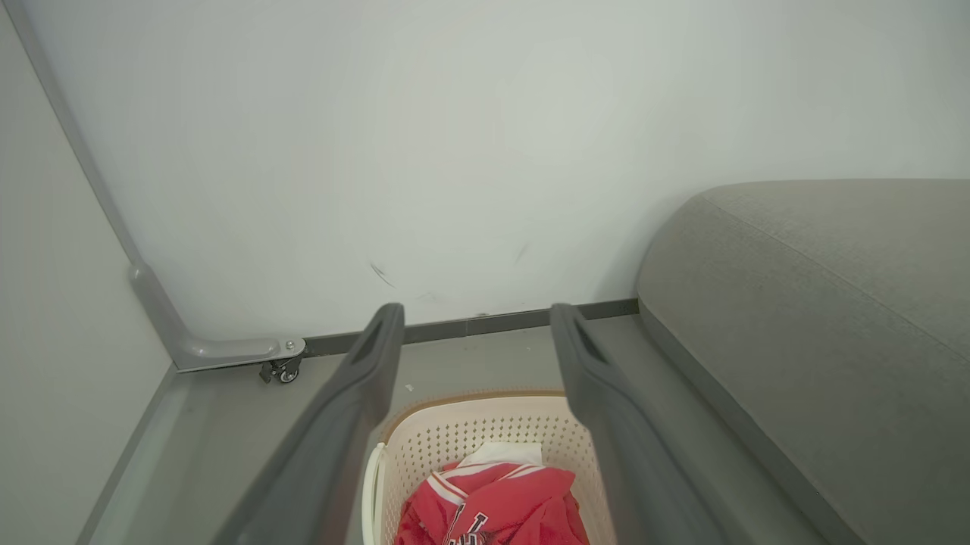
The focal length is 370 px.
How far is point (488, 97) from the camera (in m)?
0.533
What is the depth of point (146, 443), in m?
0.514
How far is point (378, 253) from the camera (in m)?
0.636
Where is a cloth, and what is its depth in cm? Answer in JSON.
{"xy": [489, 502], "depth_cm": 41.9}
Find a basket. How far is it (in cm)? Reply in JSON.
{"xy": [439, 432], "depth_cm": 48.4}
